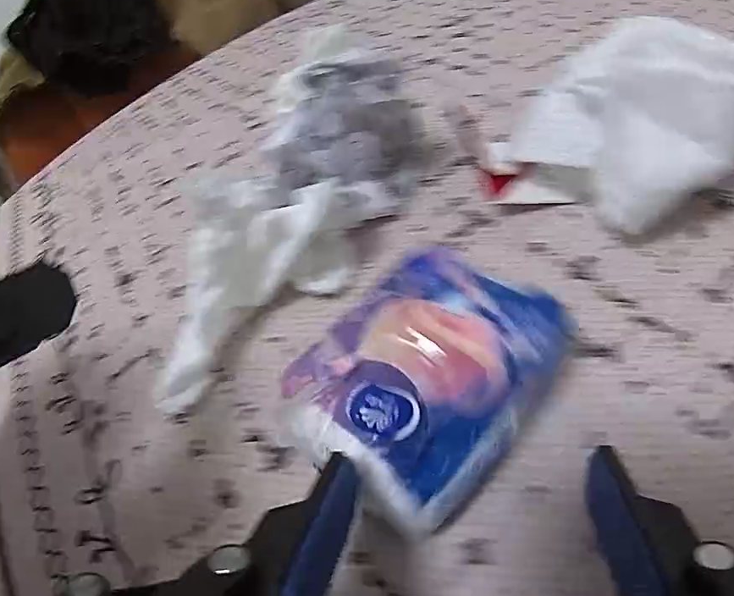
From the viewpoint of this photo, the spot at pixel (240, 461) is 15 centimeters away.
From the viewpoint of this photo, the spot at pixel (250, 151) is 28 centimeters away.
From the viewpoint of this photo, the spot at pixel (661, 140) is 14 centimeters away.
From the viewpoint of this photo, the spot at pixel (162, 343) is 20 centimeters away.
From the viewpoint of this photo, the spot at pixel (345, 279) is 19 centimeters away.
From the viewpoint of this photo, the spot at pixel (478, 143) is 22 centimeters away.
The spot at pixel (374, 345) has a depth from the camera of 14 centimeters.
